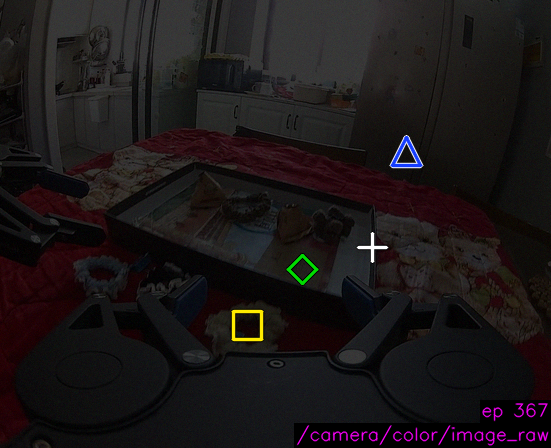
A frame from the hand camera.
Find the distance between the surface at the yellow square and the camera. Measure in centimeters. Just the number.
22.9
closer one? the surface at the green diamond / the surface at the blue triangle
surface at the green diamond
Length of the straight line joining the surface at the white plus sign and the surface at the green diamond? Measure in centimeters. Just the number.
9.2
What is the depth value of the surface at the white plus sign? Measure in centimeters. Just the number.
31.3
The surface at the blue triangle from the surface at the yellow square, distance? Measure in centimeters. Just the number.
139.4
